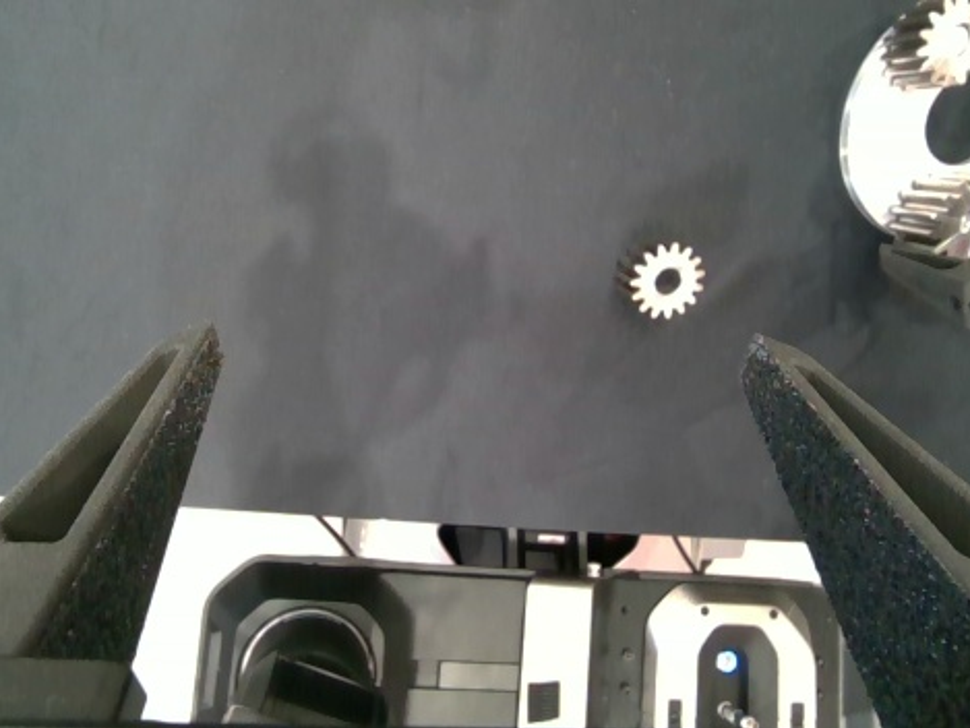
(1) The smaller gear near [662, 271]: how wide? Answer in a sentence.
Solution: Measured across, the smaller gear near [662, 271] comes to 4.5cm.
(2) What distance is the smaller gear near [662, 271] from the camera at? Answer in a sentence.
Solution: The depth of the smaller gear near [662, 271] is 37.6cm.
